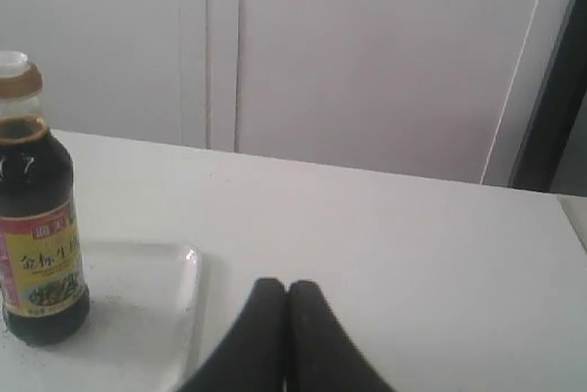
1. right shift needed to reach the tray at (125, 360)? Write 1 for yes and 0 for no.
0
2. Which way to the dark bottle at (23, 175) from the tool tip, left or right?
left
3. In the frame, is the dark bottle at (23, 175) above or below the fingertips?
above
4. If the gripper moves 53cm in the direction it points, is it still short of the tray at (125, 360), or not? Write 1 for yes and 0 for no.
0
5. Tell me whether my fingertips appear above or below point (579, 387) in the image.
above
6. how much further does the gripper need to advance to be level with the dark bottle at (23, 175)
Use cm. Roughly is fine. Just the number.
26
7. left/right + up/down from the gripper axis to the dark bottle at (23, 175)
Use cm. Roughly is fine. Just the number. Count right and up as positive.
[-18, -6]
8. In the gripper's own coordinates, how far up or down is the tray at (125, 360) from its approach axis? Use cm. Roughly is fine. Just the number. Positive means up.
-23
